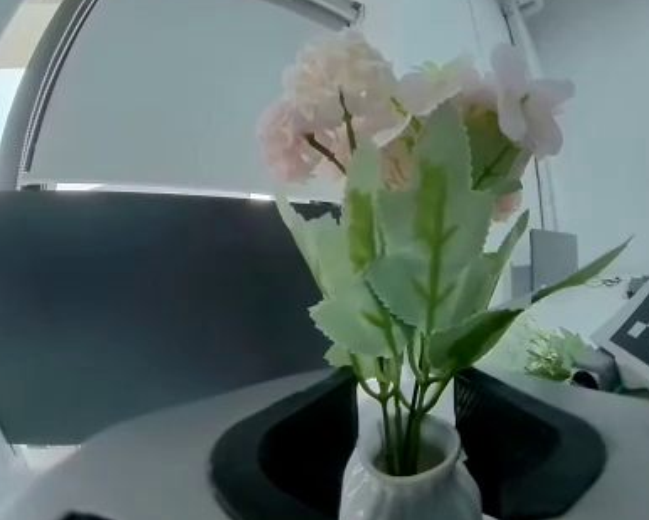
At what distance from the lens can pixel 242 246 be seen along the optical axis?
0.265 meters

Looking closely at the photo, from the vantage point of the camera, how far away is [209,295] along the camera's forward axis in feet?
0.823

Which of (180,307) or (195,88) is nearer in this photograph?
(180,307)

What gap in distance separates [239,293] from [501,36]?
177.3 centimetres

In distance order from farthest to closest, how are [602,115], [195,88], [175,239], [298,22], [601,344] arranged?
[602,115], [298,22], [195,88], [175,239], [601,344]

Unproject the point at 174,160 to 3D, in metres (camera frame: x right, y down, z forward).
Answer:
(-0.293, -0.179, 0.460)

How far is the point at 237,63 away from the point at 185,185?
0.304m

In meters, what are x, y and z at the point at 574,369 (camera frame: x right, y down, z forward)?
(0.120, 0.060, 0.082)

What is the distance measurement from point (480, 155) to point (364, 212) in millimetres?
56

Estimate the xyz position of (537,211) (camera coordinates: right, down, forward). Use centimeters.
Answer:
(103.9, -24.2, 95.2)

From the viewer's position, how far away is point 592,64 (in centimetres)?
72.3

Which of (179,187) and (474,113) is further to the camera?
(179,187)

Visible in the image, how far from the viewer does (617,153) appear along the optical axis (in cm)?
72.5

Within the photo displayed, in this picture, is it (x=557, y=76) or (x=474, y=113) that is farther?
(x=557, y=76)

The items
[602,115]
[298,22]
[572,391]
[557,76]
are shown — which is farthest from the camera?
[557,76]

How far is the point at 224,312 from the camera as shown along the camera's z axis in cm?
25.6

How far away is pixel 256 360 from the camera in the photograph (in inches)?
10.58

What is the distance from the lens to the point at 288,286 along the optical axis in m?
0.285

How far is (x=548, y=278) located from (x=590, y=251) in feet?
2.466

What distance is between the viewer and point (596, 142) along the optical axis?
0.823m

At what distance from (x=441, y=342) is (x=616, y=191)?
171.3 centimetres

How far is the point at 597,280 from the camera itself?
2.533 feet

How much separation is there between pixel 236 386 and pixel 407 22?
34.29 inches
